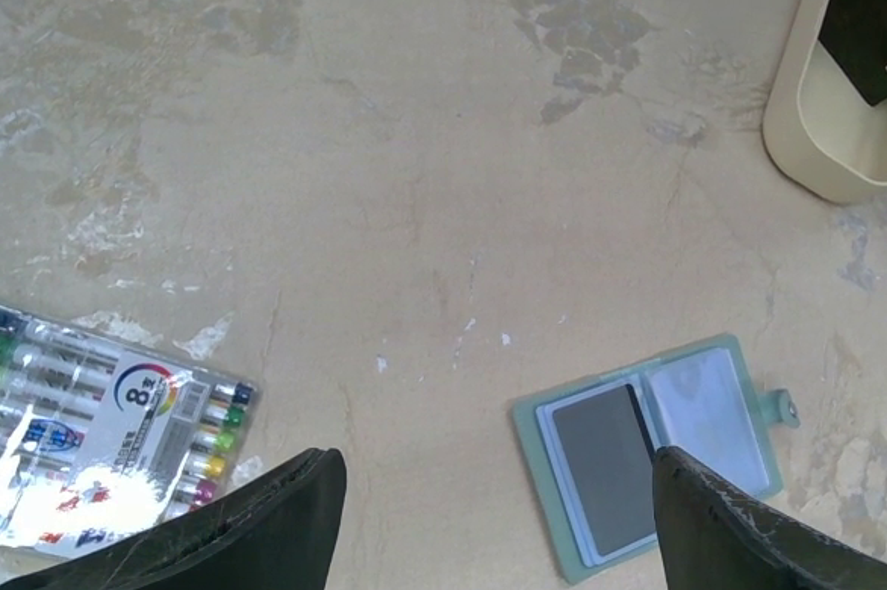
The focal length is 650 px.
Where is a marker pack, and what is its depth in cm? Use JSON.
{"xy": [59, 433], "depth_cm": 28.4}
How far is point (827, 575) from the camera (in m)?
0.08
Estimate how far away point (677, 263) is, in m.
0.42
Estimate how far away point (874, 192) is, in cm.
43.6
